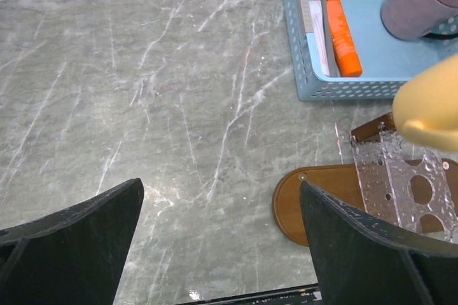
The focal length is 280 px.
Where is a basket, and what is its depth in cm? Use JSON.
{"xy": [394, 58], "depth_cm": 45.0}
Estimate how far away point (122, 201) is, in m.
0.12
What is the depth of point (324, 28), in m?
0.42
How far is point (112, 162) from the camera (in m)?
0.34
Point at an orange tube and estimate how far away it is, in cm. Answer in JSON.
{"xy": [347, 58], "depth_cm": 40.3}
